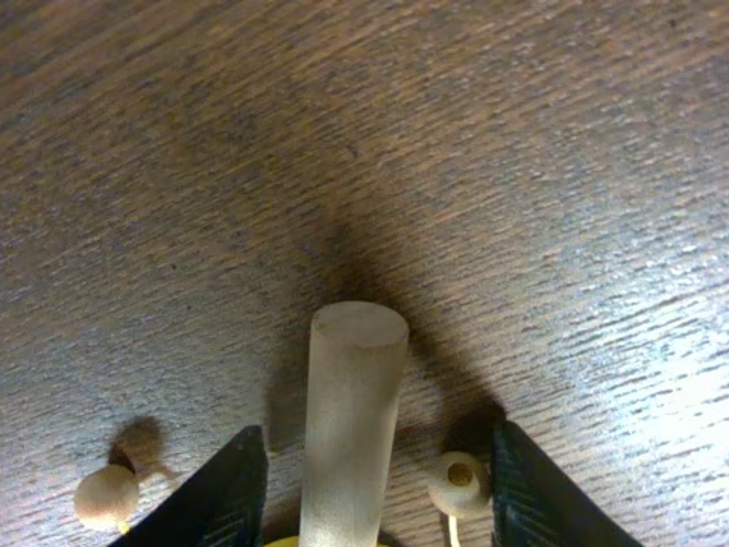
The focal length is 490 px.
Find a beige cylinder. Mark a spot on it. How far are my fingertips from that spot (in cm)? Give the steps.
Where the fingertips would meet: pixel (363, 452), depth ≈ 9.5 cm
Beige cylinder: pixel (360, 331), depth ≈ 7.5 cm
Forward = object depth - fingertip depth = 7.5 - 9.5 = -2.0 cm
Right of the fingertips ≈ 0.0 cm
Down from the fingertips ≈ -2.6 cm
Straight-line distance = √(forward² + right² + down²) = √((-2.0)² + 0.0² + (-2.6)²) = 3.3 cm
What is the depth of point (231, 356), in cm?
9.4
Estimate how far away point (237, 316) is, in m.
0.09
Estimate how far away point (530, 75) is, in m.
0.08
